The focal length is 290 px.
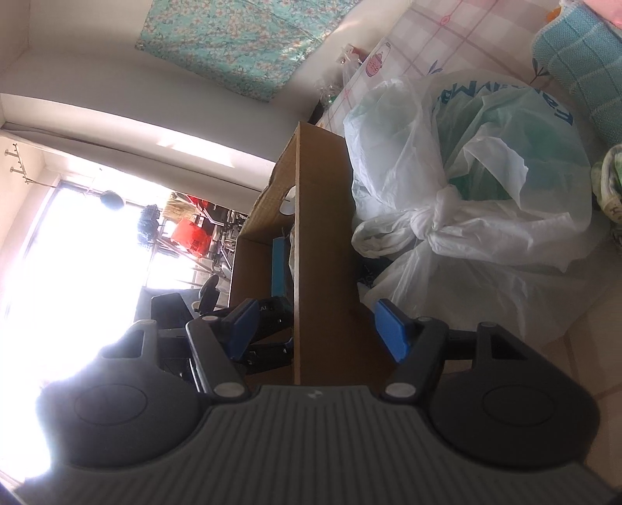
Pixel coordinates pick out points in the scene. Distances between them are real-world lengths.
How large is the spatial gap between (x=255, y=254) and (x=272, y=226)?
79 millimetres

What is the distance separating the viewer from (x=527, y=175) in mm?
114

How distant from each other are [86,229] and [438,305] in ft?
10.995

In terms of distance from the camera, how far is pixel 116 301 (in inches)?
89.23

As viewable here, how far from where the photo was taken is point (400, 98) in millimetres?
202

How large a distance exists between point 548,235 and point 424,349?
8.9 cm

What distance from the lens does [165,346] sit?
74 millimetres

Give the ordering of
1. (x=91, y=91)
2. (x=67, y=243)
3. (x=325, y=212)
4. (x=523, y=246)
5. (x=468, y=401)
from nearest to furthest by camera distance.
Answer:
(x=468, y=401) < (x=523, y=246) < (x=325, y=212) < (x=91, y=91) < (x=67, y=243)

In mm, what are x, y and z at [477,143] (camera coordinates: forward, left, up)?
(138, -90, 53)

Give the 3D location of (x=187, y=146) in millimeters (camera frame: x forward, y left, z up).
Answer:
(1591, 780, 568)

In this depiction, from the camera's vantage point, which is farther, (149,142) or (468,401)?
(149,142)

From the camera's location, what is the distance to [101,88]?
1328 mm

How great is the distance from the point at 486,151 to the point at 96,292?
3.076 meters

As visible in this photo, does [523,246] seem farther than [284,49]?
No

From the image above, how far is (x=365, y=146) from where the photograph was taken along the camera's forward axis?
19.5cm

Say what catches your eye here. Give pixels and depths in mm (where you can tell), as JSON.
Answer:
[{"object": "patterned sheet", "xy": [435, 35], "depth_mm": 320}, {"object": "knotted plastic bag", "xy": [466, 186], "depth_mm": 143}, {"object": "teal checked cloth", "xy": [583, 65]}, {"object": "box", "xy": [322, 241], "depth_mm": 277}]

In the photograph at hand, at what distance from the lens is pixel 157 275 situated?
8.345 feet

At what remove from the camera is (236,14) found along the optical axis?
1.366 meters
